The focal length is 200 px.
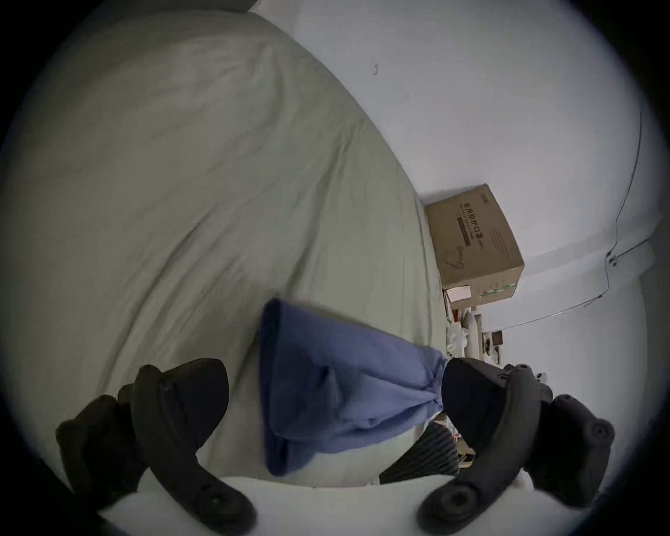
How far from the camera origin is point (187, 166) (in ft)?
0.347

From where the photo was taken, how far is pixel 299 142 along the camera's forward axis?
0.226 metres

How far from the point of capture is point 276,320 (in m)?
0.137

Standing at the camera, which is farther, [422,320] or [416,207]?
[416,207]

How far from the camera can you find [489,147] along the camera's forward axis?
2.458 feet

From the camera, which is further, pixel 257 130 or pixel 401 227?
pixel 401 227

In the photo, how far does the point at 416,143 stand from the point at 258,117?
979 millimetres

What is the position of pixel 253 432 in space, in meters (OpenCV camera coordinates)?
(-0.057, 0.112, 0.098)

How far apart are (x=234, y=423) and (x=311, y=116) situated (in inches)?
16.21

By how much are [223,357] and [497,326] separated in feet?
11.916

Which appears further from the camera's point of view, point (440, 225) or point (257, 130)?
point (440, 225)

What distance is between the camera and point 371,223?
1.103ft

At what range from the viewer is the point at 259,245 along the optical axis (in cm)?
14.7

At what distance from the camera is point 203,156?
0.386 ft

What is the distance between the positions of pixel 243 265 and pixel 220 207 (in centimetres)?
4.7

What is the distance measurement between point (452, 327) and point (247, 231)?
42.35 inches

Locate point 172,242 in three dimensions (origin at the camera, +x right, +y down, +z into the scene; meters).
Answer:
(-0.098, -0.016, 0.093)

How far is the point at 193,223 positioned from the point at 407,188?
0.918m

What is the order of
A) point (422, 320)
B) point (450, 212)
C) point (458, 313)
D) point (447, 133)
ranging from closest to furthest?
point (422, 320) < point (447, 133) < point (450, 212) < point (458, 313)

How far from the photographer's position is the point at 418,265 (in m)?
0.553

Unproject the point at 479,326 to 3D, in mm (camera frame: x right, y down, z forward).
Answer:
(1348, 536, 1494)

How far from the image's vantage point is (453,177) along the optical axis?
0.997 metres

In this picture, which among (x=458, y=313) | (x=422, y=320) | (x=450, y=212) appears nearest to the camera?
(x=422, y=320)
